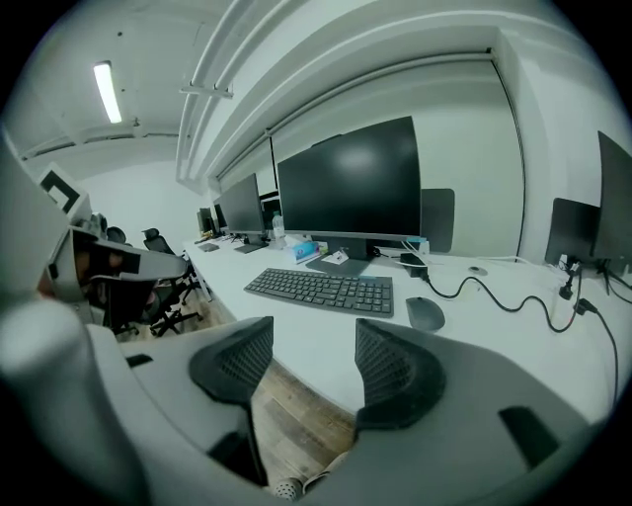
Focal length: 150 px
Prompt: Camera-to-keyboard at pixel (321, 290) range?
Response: Roughly 371 millimetres

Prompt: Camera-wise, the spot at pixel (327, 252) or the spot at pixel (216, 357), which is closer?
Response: The spot at pixel (216, 357)

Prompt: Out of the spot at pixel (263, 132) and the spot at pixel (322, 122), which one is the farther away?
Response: The spot at pixel (263, 132)

